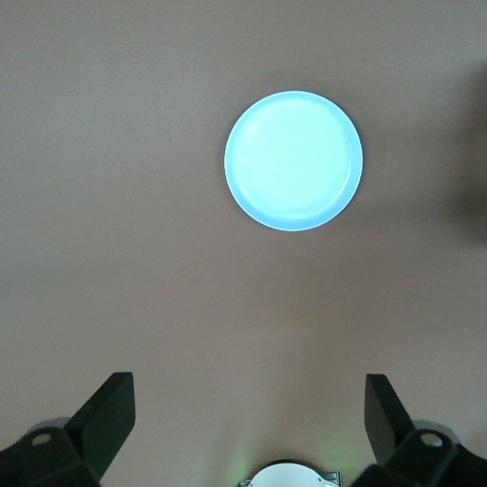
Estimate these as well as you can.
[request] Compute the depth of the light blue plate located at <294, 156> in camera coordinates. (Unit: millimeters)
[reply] 538 mm.
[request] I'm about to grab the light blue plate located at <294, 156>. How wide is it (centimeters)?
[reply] 18.4 cm.
